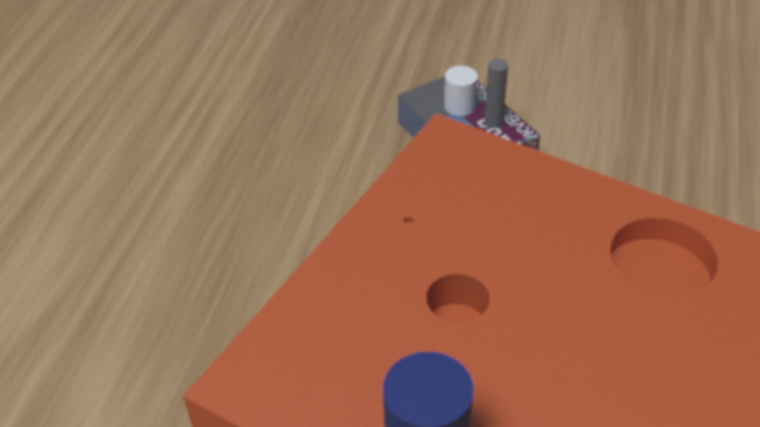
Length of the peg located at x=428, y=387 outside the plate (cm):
4.8
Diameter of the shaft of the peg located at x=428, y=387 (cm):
2.9
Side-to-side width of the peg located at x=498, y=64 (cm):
1.0
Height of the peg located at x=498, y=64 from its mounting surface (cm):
3.9
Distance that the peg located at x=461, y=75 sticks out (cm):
2.1
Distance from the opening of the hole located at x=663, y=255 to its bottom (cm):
1.4
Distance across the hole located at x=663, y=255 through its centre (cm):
4.6
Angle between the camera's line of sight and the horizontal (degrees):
45
